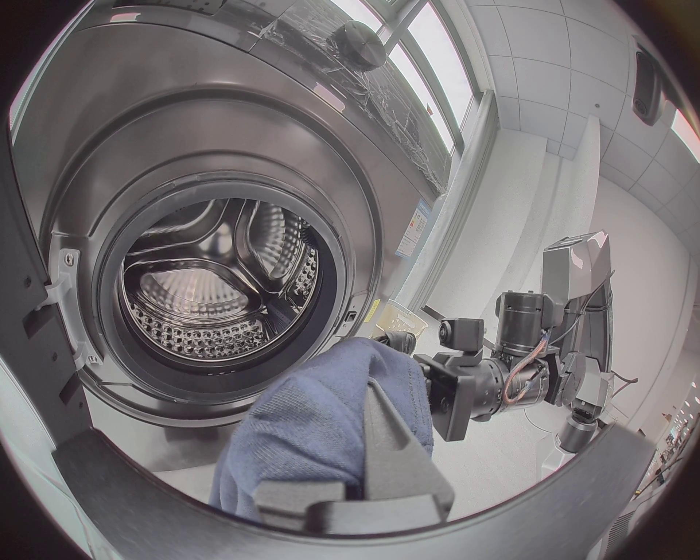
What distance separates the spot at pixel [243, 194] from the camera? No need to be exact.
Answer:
It's 14 centimetres away.
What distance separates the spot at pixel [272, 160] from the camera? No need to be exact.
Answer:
It's 15 centimetres away.
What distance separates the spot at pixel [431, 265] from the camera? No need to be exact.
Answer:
It's 180 centimetres away.
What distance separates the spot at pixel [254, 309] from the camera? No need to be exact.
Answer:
It's 55 centimetres away.
